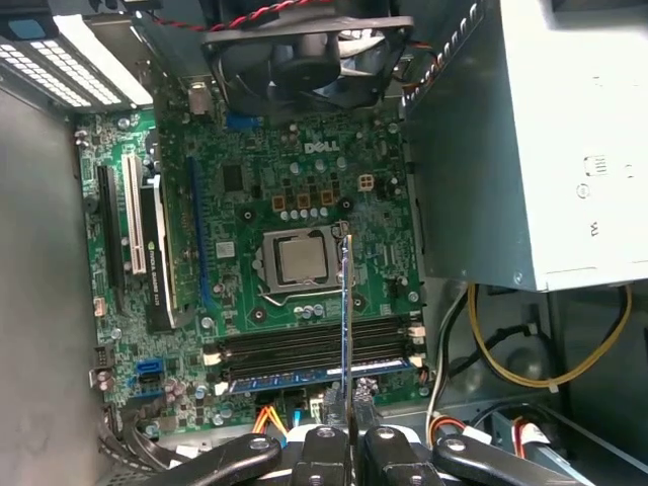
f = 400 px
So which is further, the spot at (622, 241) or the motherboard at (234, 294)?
motherboard at (234, 294)

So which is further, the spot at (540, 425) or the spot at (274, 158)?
spot at (274, 158)

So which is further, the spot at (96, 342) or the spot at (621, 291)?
spot at (96, 342)

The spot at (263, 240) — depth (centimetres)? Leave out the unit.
30.0

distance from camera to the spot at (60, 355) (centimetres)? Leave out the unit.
25.4

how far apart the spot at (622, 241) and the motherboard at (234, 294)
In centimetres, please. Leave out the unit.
23.8

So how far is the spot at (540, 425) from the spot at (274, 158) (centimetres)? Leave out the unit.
26.0

